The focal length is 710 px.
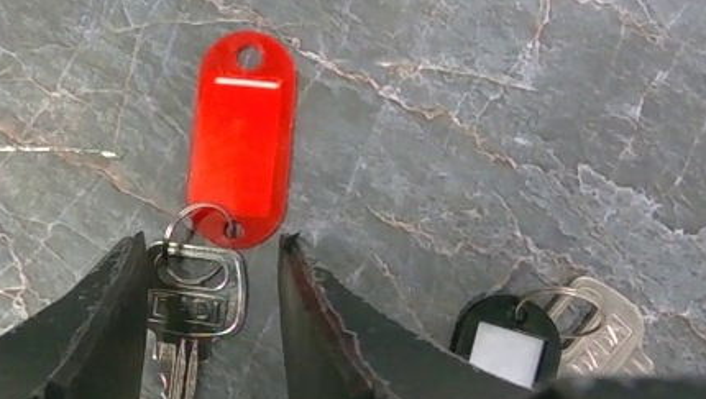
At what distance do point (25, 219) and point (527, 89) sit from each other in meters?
0.118

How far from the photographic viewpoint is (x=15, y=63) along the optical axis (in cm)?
15.0

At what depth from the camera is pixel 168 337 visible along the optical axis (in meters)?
0.152

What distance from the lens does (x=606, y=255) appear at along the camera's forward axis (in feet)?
0.567

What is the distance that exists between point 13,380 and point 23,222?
0.086m

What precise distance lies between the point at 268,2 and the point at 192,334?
0.077 meters

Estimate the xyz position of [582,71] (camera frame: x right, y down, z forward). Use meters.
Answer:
(0.051, -0.030, 0.175)

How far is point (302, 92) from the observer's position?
16.2cm

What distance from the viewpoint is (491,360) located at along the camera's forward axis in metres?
0.162

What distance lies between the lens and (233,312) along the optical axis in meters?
0.155

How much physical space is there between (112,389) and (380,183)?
0.086 meters

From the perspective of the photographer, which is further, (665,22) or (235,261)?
(665,22)

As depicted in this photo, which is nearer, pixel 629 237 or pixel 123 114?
pixel 123 114

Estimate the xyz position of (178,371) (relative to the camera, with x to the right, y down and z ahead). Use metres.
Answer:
(-0.038, 0.038, 0.152)

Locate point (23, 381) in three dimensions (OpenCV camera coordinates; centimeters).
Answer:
(-3.5, 2.0, 7.2)

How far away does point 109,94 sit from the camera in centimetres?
15.3

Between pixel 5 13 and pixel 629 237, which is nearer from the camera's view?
pixel 5 13

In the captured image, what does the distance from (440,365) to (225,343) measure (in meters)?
0.080

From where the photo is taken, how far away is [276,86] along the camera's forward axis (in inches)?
6.15

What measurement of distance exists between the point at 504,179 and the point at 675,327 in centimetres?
5.0

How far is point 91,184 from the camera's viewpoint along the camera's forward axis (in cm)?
15.1

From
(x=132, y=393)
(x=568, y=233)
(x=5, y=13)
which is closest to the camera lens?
(x=132, y=393)

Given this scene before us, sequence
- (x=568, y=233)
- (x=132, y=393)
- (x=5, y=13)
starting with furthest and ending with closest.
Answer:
(x=568, y=233) > (x=5, y=13) > (x=132, y=393)
